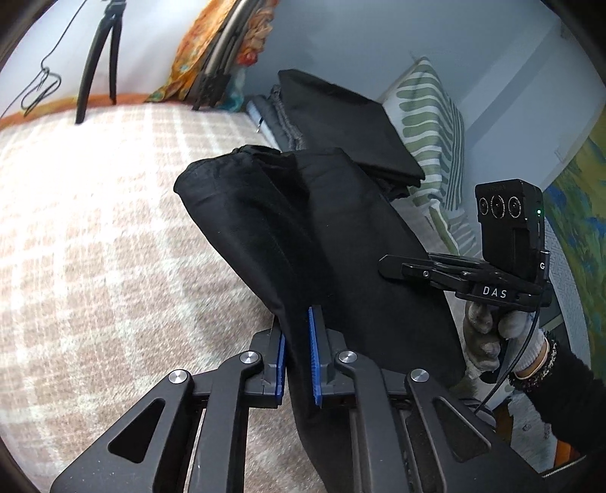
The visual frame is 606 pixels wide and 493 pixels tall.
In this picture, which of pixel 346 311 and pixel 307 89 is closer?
pixel 346 311

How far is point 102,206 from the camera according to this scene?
15.4cm

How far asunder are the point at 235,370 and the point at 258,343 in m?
0.02

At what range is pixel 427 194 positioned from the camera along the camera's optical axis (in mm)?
565

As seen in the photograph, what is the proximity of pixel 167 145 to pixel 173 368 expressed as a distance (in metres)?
0.25

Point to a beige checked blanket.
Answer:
(94, 228)

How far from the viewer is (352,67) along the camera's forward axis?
46.4 centimetres

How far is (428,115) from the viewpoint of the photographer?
53.1 cm

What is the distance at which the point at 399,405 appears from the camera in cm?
6.0

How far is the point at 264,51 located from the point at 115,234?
0.44 metres

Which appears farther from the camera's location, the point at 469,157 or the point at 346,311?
the point at 469,157

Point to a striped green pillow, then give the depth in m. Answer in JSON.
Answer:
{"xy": [435, 133], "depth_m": 0.533}

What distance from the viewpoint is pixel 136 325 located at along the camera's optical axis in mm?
124

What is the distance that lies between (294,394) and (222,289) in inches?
4.19

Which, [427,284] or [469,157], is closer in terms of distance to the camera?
[427,284]

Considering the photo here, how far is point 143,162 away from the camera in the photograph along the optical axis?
20.4 cm

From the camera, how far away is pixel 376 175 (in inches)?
12.09

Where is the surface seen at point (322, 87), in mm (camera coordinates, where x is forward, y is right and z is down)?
(344, 41, -289)

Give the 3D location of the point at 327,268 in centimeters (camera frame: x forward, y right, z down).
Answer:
(15.7, 1.9, 1.3)
